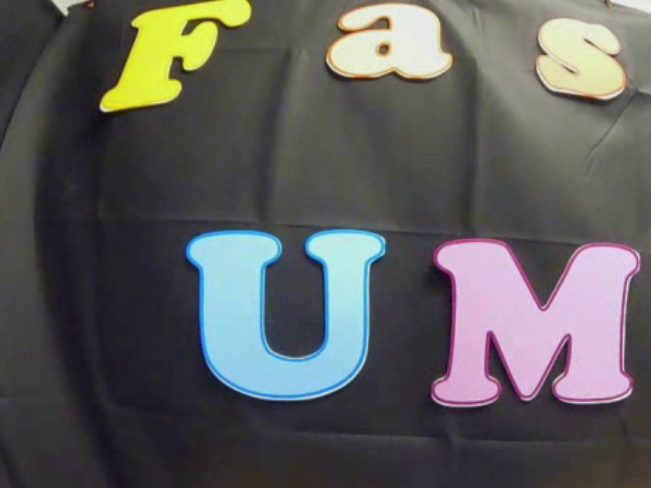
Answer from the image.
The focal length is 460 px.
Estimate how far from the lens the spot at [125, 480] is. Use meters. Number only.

0.730

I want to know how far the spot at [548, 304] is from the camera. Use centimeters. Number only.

64.0

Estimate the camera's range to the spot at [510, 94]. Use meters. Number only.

0.731

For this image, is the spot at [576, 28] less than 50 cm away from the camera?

No.

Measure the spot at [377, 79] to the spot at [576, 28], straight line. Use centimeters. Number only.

44.6

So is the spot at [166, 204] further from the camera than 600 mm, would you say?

Yes.

